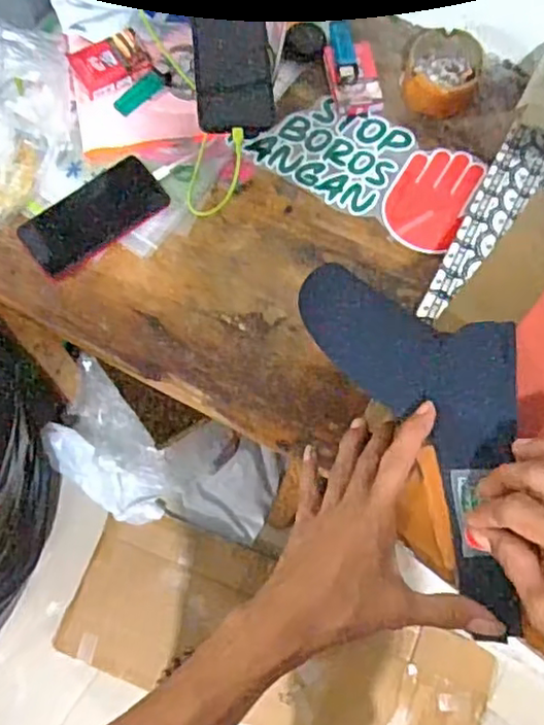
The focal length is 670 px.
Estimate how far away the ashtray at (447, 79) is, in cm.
73.9
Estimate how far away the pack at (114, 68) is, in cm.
75.5
